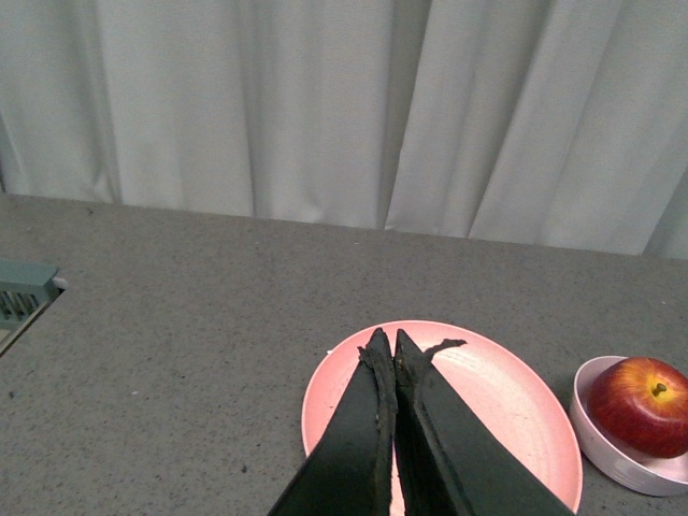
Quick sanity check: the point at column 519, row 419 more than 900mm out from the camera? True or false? false
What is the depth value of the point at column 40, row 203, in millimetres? About 654mm.
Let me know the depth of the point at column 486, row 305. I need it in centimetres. The depth is 52.9cm.
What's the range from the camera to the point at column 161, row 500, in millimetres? 320mm, roughly.
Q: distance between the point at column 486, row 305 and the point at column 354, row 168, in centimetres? ~25.4cm
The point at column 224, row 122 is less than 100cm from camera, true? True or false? true
